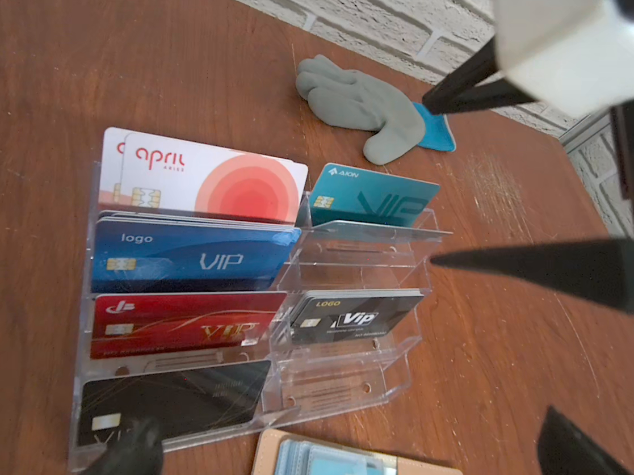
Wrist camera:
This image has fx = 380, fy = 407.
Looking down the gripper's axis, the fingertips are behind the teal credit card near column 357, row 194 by 15.0 centimetres.
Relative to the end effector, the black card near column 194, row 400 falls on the left.
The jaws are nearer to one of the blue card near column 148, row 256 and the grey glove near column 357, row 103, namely the blue card.
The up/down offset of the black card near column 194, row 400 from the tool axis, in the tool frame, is 8.1 centimetres down.
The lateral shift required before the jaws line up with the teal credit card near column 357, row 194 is 0.5 centimetres right.
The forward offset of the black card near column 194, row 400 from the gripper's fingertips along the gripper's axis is 7.6 centimetres.
